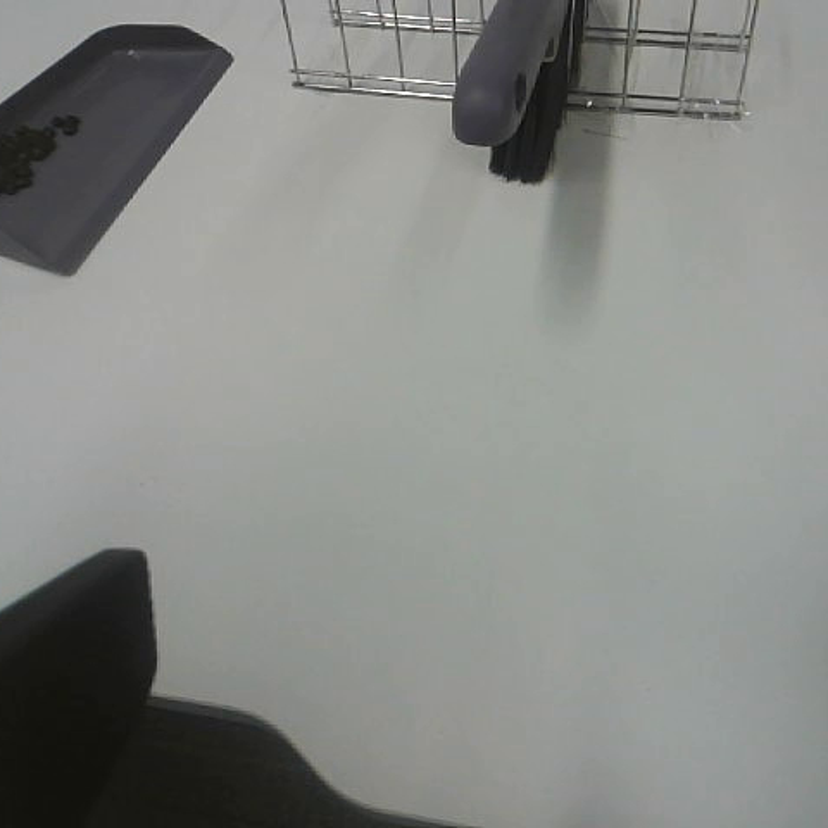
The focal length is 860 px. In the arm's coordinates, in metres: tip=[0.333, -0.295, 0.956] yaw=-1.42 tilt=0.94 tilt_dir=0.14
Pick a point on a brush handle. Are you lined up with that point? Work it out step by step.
Brush handle: at (520, 33)
Where the gripper would land, going straight down: (472, 819)
Gap right in the picture ≈ 0.017 m
Gap up in the picture ≈ 0.289 m
Picture right, in the arm's axes = (cos(yaw), sin(yaw)) = (cos(-1.42), sin(-1.42)) = (0.150, -0.989)
Picture up, in the arm's axes = (-sin(yaw), cos(yaw)) = (0.989, 0.150)
Move = gap right * picture right + gap up * picture up = 0.017 * (0.150, -0.989) + 0.289 * (0.989, 0.150) = (0.288, 0.027) m
Target = tip + move = (0.333, -0.295) + (0.288, 0.027) = (0.621, -0.268) m
Length of the move = sqrt(0.288^2 + 0.027^2) = 0.289 m
Lined up (within 0.02 m)? 0.289 >= 0.02, so no
